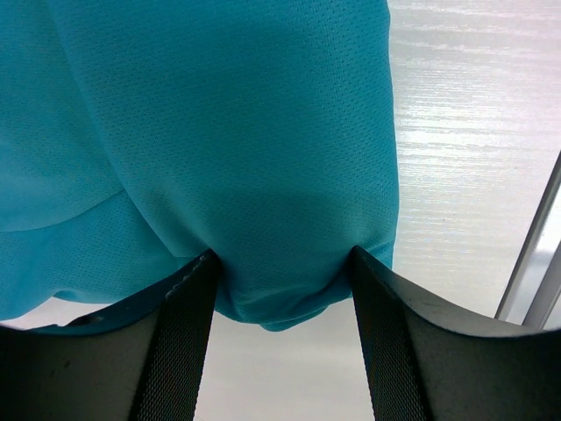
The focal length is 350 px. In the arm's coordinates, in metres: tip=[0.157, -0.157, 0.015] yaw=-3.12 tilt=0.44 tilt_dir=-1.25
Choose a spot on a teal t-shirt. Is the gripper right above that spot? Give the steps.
Teal t-shirt: pixel (219, 132)
Where the gripper would land: (281, 254)
Offset right in the picture ≈ -0.020 m
Offset up in the picture ≈ 0.055 m
Picture right, in the arm's axes = (cos(yaw), sin(yaw)) = (cos(-3.12), sin(-3.12)) = (-1.000, -0.022)
Picture up, in the arm's axes = (-sin(yaw), cos(yaw)) = (0.022, -1.000)
Move = offset right × picture right + offset up × picture up = -0.020 × (-1.000, -0.022) + 0.055 × (0.022, -1.000) = (0.021, -0.055) m
New position = tip + move = (0.157, -0.157) + (0.021, -0.055) = (0.178, -0.212) m
Distance to move = √(0.021² + (-0.055)²) = 0.059 m
Lined up (within 0.02 m)? 0.059 ≥ 0.02, so no
